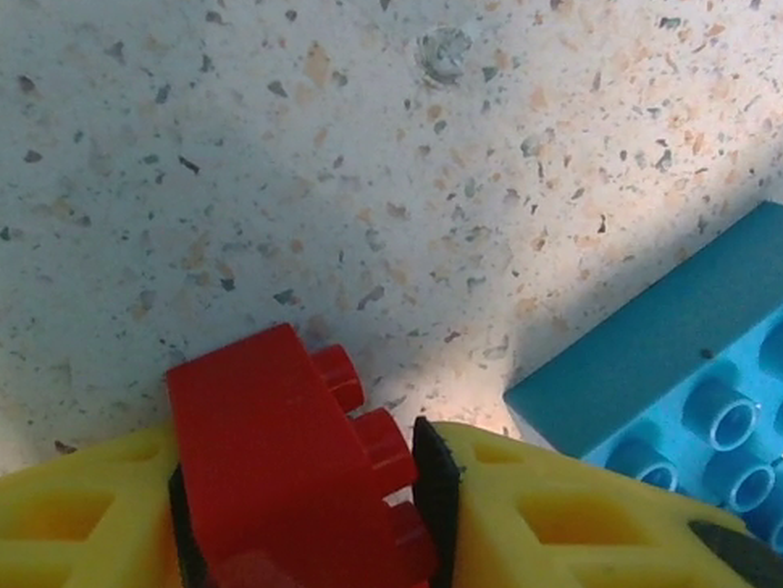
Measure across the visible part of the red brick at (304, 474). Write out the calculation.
Physical span ≈ 2.5 cm
Opposite edges: (185, 498), (410, 454)
Apparent span = sqrt((410 - 185)^2 + (498 - 454)^2) = 229 px
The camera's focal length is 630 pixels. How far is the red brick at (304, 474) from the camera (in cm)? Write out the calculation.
Distance = focal length * physical span / apparent span = 630 * 2.5 / 229 = 6.9 cm
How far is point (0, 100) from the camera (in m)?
0.072
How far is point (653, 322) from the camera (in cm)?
10.8
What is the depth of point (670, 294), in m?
0.110
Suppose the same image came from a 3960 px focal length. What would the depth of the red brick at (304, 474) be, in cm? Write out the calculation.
Distance = focal length * physical span / apparent span = 3960 * 2.5 / 229 = 43.2 cm
